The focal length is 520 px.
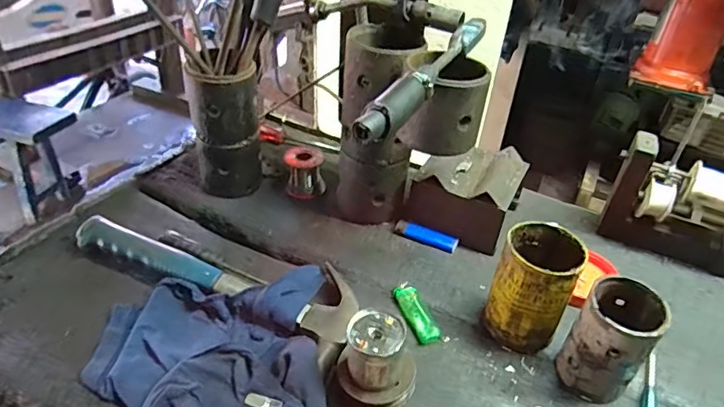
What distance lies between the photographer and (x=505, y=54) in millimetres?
1065

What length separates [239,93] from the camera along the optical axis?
0.61m

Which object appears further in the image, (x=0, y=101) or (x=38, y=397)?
(x=0, y=101)

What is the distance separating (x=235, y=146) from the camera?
25.90 inches

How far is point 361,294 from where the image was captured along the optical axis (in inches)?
23.23

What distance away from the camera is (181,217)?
683 mm

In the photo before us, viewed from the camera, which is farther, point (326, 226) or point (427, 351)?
point (326, 226)

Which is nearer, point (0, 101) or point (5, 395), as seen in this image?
point (5, 395)

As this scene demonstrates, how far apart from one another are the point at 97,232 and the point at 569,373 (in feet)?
1.72

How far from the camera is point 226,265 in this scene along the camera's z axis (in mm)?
596

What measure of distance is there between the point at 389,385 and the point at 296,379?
8.4 centimetres

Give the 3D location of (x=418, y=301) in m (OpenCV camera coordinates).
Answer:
(0.061, 0.107, 0.559)

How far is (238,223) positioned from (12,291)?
0.25m

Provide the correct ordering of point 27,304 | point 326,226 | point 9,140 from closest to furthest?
1. point 27,304
2. point 326,226
3. point 9,140

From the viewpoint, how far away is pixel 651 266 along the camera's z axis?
64.6 centimetres

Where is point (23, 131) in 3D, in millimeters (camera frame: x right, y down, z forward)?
(-1410, -299, 2243)

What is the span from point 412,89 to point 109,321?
381 millimetres

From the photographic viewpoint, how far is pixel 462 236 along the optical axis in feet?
2.08

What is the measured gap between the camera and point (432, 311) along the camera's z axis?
556 mm

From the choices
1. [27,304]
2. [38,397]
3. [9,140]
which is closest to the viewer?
[38,397]

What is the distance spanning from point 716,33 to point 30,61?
8.621 feet

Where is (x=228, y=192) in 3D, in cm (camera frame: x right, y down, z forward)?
(-17.9, -1.5, 70.7)

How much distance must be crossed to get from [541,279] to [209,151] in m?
0.43
